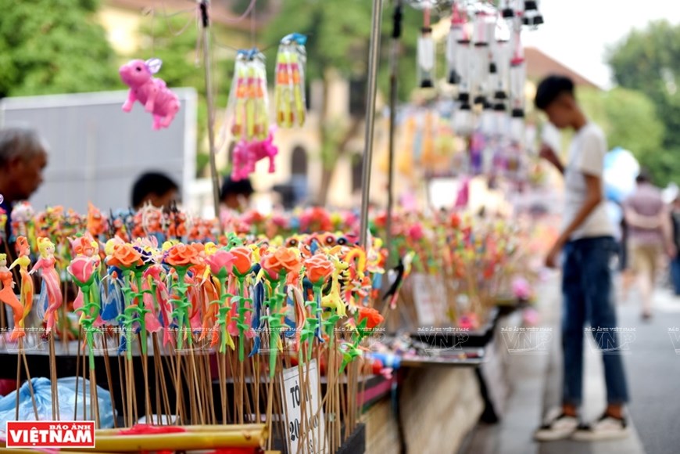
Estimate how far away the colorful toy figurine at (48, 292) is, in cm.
406.2
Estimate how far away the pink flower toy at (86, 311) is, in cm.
389.1
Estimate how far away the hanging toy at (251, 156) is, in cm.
672.3
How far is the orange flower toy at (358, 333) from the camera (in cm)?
439.5
